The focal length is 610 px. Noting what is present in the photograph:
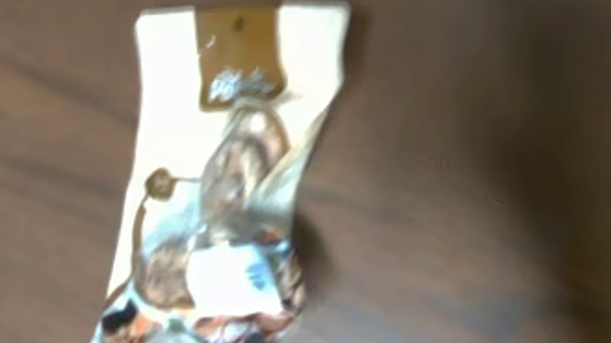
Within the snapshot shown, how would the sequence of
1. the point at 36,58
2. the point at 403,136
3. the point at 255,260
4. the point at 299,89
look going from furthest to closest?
the point at 36,58 → the point at 403,136 → the point at 299,89 → the point at 255,260

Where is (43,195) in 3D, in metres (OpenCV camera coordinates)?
(-0.184, 0.017, 0.414)

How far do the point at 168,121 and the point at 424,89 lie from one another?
0.556 ft

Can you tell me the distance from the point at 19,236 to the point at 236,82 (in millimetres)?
187

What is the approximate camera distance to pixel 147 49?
0.41 metres

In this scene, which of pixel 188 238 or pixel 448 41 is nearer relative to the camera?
pixel 188 238

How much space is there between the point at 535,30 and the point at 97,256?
318mm

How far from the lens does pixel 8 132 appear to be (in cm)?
42.8

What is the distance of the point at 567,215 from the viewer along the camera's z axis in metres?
0.36

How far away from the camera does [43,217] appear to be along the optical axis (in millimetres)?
410

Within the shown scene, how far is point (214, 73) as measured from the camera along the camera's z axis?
0.40 metres

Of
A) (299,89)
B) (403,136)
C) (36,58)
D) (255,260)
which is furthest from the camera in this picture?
(36,58)

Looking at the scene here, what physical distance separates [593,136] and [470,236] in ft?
0.31

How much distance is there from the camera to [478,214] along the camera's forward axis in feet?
1.21

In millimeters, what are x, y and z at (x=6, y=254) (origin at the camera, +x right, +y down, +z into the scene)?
(-210, 58, 409)

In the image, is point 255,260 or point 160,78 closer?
point 255,260

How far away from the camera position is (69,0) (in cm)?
44.3

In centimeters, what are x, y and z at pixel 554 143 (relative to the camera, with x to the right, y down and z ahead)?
(14.9, -1.6, 37.0)

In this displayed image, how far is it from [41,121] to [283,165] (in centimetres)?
19.0

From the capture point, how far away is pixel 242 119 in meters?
0.36

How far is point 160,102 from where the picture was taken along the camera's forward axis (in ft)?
1.34

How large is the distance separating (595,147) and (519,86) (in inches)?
2.26

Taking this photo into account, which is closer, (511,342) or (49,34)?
(511,342)
